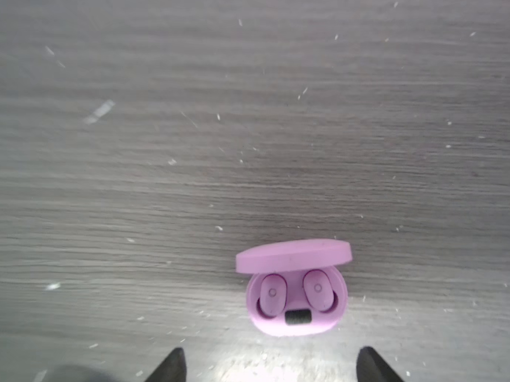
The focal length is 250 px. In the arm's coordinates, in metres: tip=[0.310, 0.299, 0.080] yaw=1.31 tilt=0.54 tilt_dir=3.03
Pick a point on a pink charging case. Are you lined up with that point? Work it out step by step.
Pink charging case: pixel (295, 297)
Where the gripper would land: (285, 323)
Offset right in the picture ~ 0.006 m
Offset up in the picture ~ 0.012 m
Picture right, in the arm's axes = (cos(yaw), sin(yaw)) = (cos(1.31), sin(1.31)) = (0.258, 0.966)
Picture up, in the arm's axes = (-sin(yaw), cos(yaw)) = (-0.966, 0.258)
Move = offset right * picture right + offset up * picture up = 0.006 * (0.258, 0.966) + 0.012 * (-0.966, 0.258) = (-0.010, 0.009) m
Target = tip + move = (0.310, 0.299) + (-0.010, 0.009) = (0.300, 0.308) m
Distance to move = sqrt((-0.010)**2 + 0.009**2) = 0.013 m
Lined up (within 0.02 m)? 0.013 < 0.02, so yes
